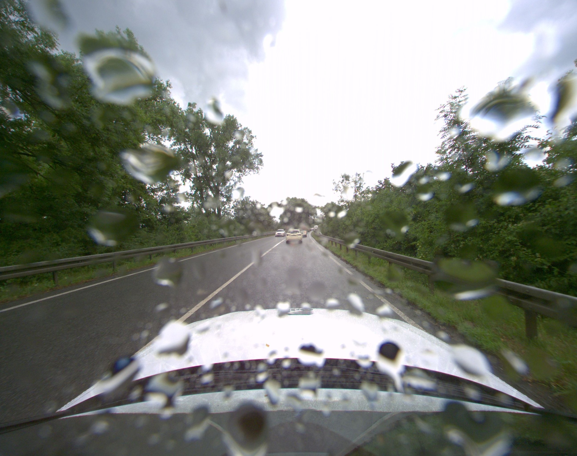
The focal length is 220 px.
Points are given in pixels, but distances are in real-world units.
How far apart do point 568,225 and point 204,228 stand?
22.7 metres

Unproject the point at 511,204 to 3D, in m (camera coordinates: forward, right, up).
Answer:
(4.86, 4.93, 0.48)

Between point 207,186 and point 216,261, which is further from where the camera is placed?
point 207,186

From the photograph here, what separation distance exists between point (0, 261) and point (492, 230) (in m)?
13.8

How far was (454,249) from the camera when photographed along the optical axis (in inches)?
232

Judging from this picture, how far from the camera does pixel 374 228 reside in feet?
35.4

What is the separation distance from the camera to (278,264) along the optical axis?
30.1 feet

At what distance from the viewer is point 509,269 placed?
4.96m

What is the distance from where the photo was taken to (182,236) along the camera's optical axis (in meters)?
17.2

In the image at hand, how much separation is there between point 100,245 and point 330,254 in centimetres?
1159

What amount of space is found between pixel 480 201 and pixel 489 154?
1135 millimetres

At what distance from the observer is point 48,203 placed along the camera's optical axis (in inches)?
454

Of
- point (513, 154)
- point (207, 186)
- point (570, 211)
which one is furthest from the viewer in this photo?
point (207, 186)

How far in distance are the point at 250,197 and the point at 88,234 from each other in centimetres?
4862

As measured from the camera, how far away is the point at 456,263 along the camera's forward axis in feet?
18.6

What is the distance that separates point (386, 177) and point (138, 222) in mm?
21261

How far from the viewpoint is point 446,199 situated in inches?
265

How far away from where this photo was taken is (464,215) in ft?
20.8

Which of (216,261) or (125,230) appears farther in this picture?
(125,230)

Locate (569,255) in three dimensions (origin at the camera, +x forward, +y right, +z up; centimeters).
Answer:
(382, 490, -50)

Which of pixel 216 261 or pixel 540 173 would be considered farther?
pixel 216 261

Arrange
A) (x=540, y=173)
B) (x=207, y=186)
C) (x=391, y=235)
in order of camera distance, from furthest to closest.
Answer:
(x=207, y=186)
(x=391, y=235)
(x=540, y=173)

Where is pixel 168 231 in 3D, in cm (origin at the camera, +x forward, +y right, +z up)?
(1664, -959, -32)
